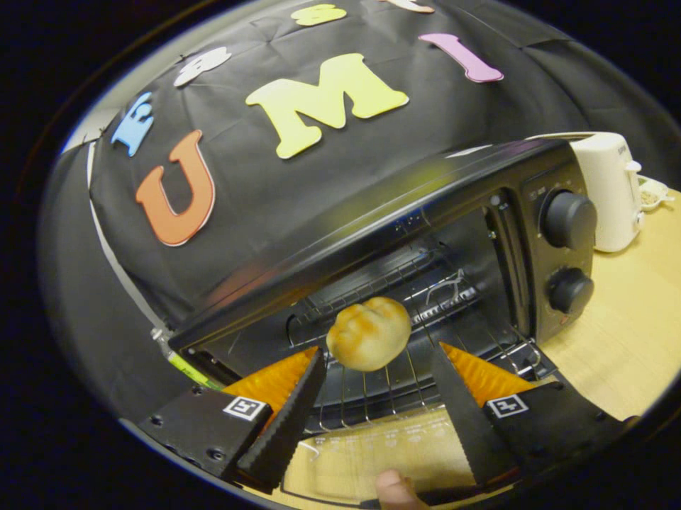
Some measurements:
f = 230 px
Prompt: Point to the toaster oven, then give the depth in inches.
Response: column 416, row 234, 3.5 inches

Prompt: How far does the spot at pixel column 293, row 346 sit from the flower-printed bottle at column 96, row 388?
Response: flower-printed bottle not visible

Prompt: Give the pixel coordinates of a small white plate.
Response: small white plate not visible

